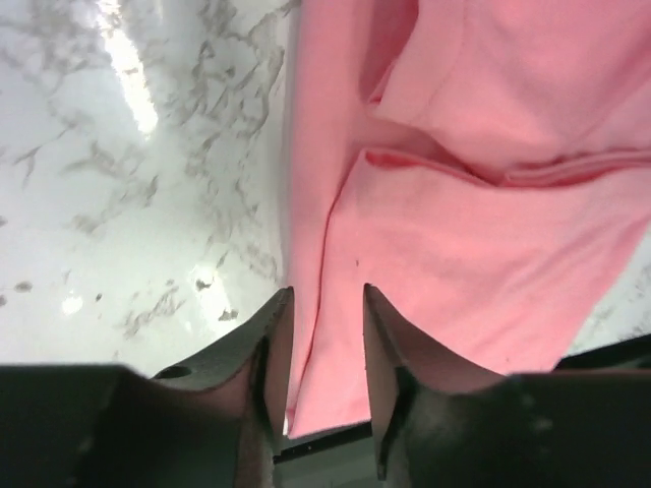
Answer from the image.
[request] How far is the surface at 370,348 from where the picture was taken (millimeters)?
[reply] About 116 millimeters from the camera.
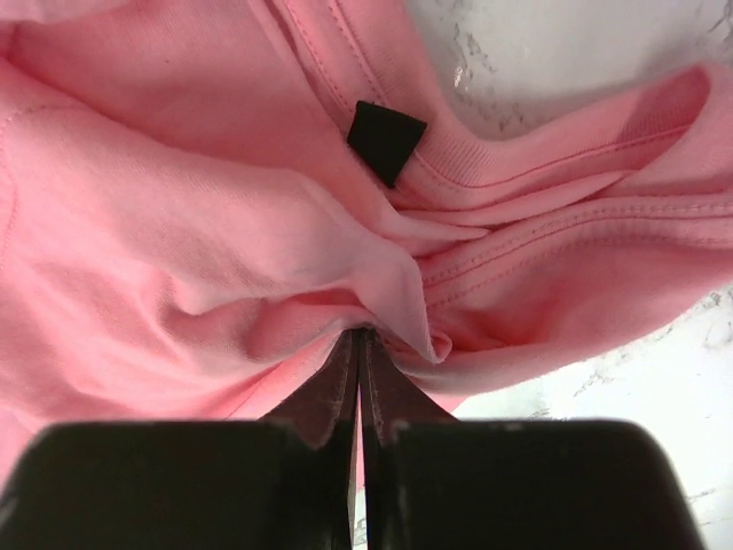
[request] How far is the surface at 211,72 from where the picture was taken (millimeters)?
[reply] About 107 millimeters from the camera.
